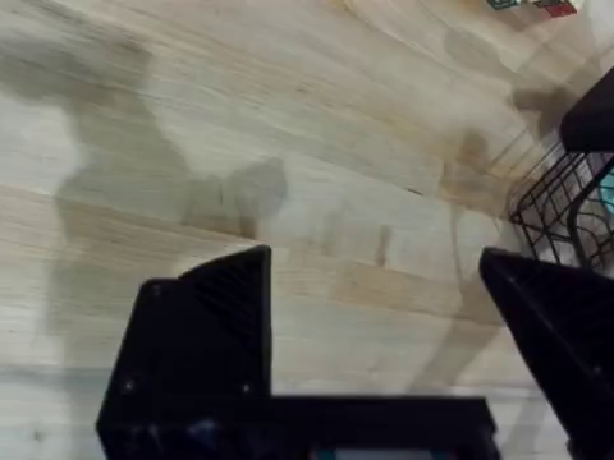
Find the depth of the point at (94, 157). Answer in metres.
The depth is 0.356 metres.
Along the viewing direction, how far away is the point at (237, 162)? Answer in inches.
The point at (237, 162) sits about 16.5 inches away.
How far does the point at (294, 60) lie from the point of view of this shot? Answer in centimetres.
That's 43.0 centimetres.
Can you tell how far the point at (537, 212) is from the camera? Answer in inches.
Estimated at 25.4 inches.
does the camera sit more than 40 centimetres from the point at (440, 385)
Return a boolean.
True
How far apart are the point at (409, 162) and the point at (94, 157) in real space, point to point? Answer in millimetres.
Looks like 326 millimetres.
